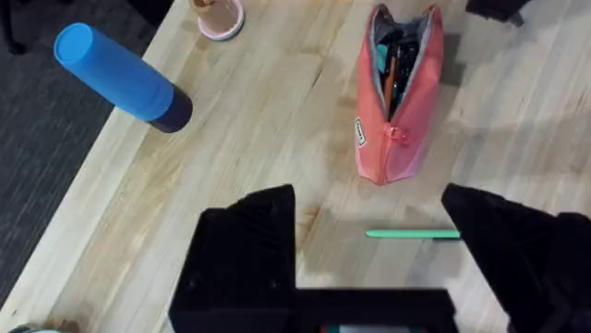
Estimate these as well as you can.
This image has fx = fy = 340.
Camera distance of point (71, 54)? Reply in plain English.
Looks like 0.375 m.
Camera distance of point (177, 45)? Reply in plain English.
Looks like 0.593 m.
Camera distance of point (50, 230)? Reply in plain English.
Looks like 0.563 m.
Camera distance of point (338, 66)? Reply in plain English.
Looks like 0.515 m.
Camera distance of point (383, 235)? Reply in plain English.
Looks like 0.441 m.
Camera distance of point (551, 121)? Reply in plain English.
Looks like 0.433 m.
